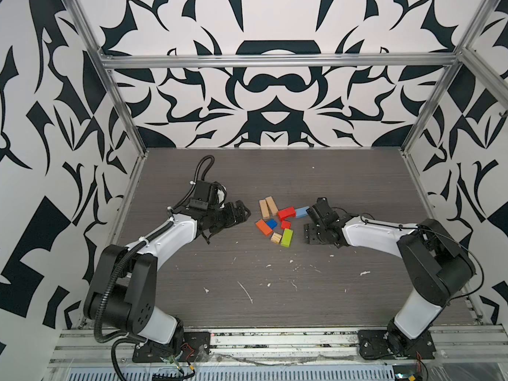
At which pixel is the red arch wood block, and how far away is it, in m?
(287, 212), 0.999 m
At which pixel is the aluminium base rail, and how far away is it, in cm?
(231, 346), 76.3 cm
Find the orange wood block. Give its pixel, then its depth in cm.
(260, 224), 99.5 cm
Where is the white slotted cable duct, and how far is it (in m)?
(313, 374), 0.719 m
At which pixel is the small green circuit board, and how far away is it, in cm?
(408, 380), 71.2 cm
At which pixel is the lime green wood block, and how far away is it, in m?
(287, 235), 0.956 m
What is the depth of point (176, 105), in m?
1.116
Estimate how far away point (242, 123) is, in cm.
118.1
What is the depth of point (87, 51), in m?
0.911
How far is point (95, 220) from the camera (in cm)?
95.7
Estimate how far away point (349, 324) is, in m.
0.793
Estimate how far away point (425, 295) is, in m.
0.501
